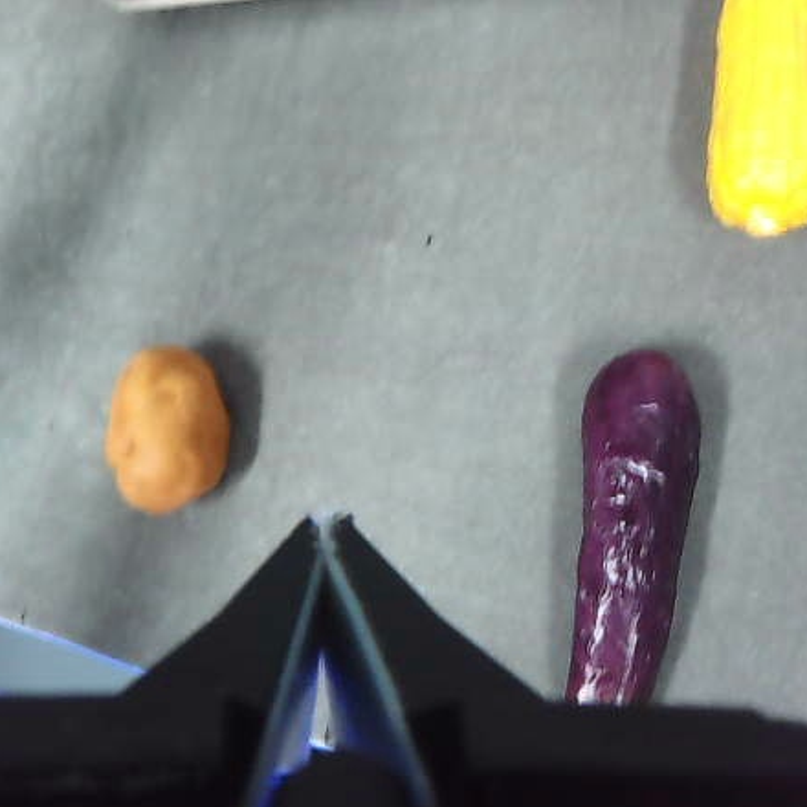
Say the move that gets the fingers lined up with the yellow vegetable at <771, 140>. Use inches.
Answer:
Right: 6.7 inches, up: 1.6 inches.
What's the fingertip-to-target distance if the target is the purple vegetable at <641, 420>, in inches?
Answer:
8.6 inches.
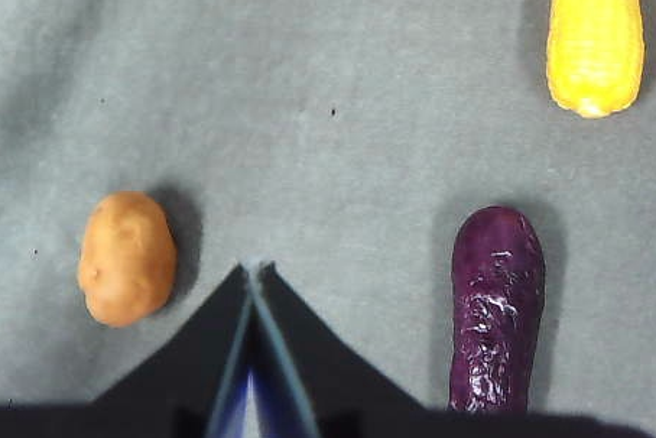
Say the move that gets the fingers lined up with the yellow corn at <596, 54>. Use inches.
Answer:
Right: 6.7 inches, up: 0.0 inches.
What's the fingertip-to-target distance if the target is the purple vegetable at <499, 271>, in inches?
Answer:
8.7 inches.
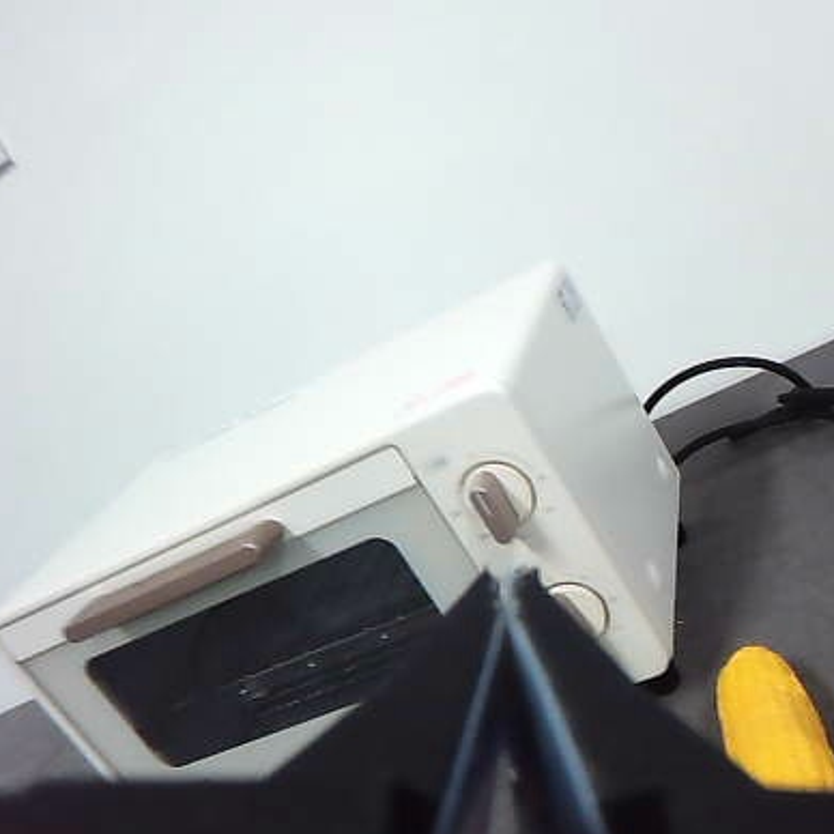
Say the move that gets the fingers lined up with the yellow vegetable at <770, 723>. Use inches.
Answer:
Right: 4.3 inches, down: 7.9 inches.
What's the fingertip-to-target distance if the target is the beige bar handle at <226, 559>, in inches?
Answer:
14.7 inches.
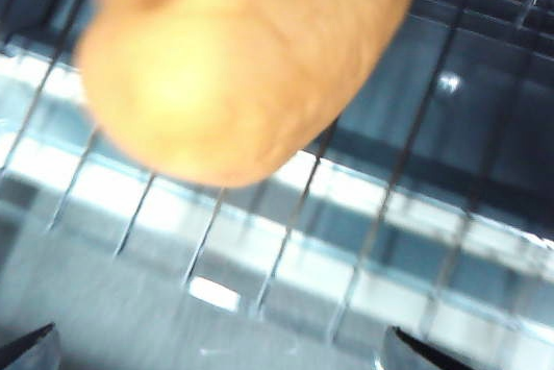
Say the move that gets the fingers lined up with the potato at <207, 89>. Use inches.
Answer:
Left: 0.2 inches, up: 2.6 inches.
